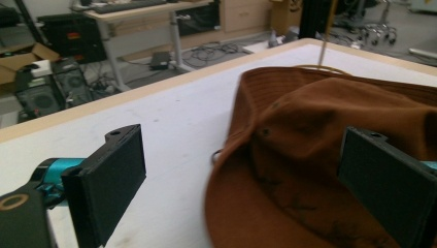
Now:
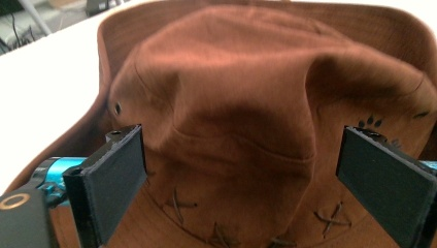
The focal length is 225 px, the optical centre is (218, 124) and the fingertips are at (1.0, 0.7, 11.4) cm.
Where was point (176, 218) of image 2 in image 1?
[298, 217]
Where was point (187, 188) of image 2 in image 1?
[306, 196]
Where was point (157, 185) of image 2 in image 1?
[283, 191]
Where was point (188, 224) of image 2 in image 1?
[309, 222]
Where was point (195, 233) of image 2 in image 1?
[315, 228]
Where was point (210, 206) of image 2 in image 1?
[329, 209]
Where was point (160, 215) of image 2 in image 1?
[282, 214]
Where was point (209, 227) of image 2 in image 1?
[329, 225]
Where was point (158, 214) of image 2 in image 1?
[280, 213]
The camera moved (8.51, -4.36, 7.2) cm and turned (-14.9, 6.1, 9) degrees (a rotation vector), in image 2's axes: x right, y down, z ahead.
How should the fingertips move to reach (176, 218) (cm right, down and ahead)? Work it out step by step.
In image 1: (298, 217)
Lens distortion: small
With the camera's turn undone = (298, 217) rotated by (14.9, -6.1, -9) degrees = (276, 142)
Shift in x = 276 - 176 = 100 px
Pixels from centre = 276 - 218 = 58 px
Depth = (focal length * move right - pixels from centre * move ahead) / shift = (225 * 8.51 - 58 * 7.2) / 100 = (1914.75 - 417.6) / 100 = 1497.15 / 100 = 15.0 cm
Right of the camera = (x - centre x) * depth / focal length = (176 - 218) * 15.0 / 225 = -2.8 cm
Down from the camera = (y - centre y) * depth / focal length = (218 - 124) * 15.0 / 225 = 6.3 cm
Offset = (right, down, depth) - fingertips = (-2.8, 6.3, 15.0) - (1.0, 0.7, 11.4) = (-3.8, 5.6, 3.6) cm
Between the fingers? no
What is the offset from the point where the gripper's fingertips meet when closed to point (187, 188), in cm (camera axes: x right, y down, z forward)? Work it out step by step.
In image 1: (306, 196)
Lens distortion: small
With the camera's turn undone = (306, 196) rotated by (14.9, -6.1, -9) degrees = (281, 122)
Shift in x = 281 - 187 = 94 px
Pixels from centre = 281 - 218 = 63 px
Depth = (focal length * move right - pixels from centre * move ahead) / shift = (225 * 8.51 - 63 * 7.2) / 94 = (1914.75 - 453.6) / 94 = 1461.15 / 94 = 15.5 cm
Right of the camera = (x - centre x) * depth / focal length = (187 - 218) * 15.5 / 225 = -2.1 cm
Down from the camera = (y - centre y) * depth / focal length = (188 - 124) * 15.5 / 225 = 4.4 cm
Offset = (right, down, depth) - fingertips = (-2.1, 4.4, 15.5) - (1.0, 0.7, 11.4) = (-3.1, 3.7, 4.1) cm
Between the fingers? no
